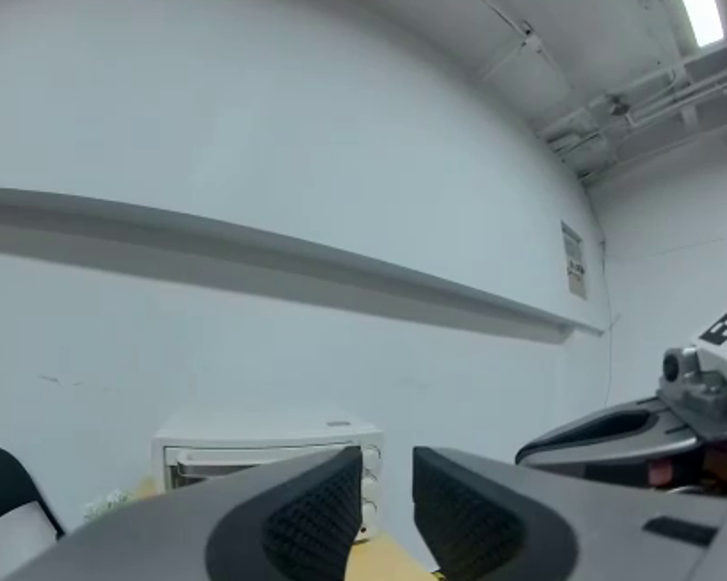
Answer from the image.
The surface at 249,146 lies at a distance from the surface at 393,418 of about 1109 millimetres.
Relative to the camera, the surface at 351,210 sits at a depth of 905 millimetres.
Of the surface at 187,199 and the surface at 576,148, the one in front from the camera's view is the surface at 187,199.
The surface at 393,418 sits 998 millimetres from the camera.
The distance between the lens and the surface at 342,441 is 475 millimetres.
